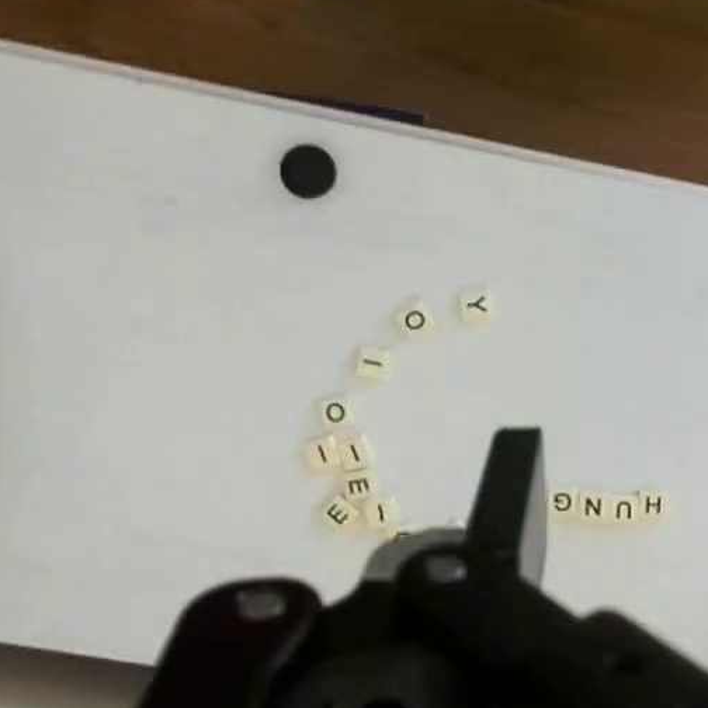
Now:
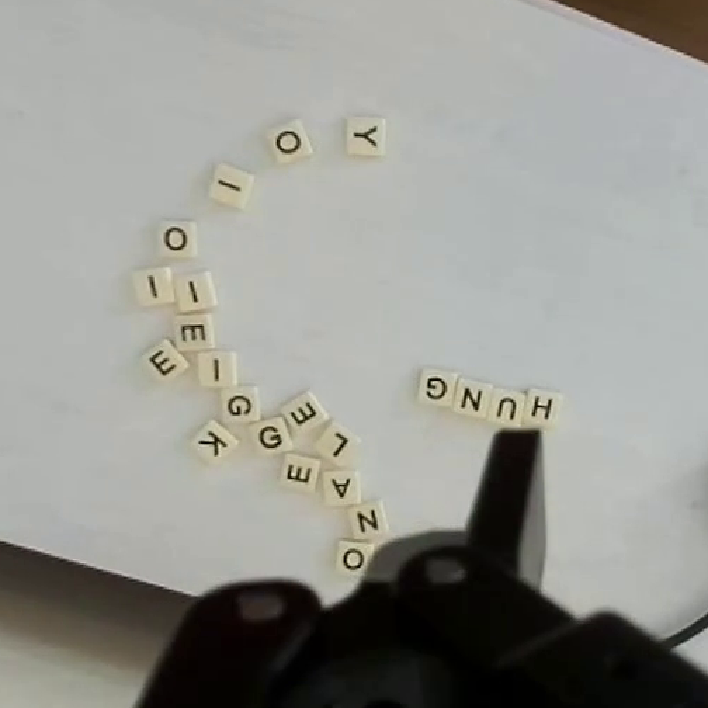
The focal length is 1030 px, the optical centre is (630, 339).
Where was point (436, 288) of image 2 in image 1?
[549, 419]
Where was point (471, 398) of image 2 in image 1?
[592, 506]
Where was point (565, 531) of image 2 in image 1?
[688, 607]
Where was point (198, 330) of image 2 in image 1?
[362, 483]
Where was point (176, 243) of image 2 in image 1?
[336, 416]
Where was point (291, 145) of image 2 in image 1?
[417, 322]
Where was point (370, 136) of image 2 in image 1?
[480, 305]
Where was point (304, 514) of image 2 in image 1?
hidden
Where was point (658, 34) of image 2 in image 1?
[697, 120]
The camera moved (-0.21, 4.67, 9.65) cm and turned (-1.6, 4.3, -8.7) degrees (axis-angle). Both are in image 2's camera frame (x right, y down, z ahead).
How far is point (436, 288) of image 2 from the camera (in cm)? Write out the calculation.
In image 1: (549, 419)
Lens distortion: small
With the camera's turn undone = (549, 419) rotated by (1.6, -4.3, 8.7) degrees = (462, 372)
Parallax in y = 372 − 288 = 84 px
Pixels from centre = 372 − 339 = 33 px
Depth = (focal length × move down − pixels from centre × move ahead) ÷ parallax = (1030 × 4.67 − 33 × 9.65) ÷ 84 = (4810.1 − 318.45) ÷ 84 = 4491.65 ÷ 84 = 53.5 cm
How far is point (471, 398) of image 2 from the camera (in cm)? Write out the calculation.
In image 1: (592, 506)
Lens distortion: small
With the camera's turn undone = (592, 506) rotated by (1.6, -4.3, 8.7) degrees = (492, 464)
Parallax in y = 464 − 398 = 66 px
Pixels from centre = 464 − 339 = 125 px
Depth = (focal length × move down − pixels from centre × move ahead) ÷ parallax = (1030 × 4.67 − 125 × 9.65) ÷ 66 = (4810.1 − 1206.25) ÷ 66 = 3603.85 ÷ 66 = 54.6 cm
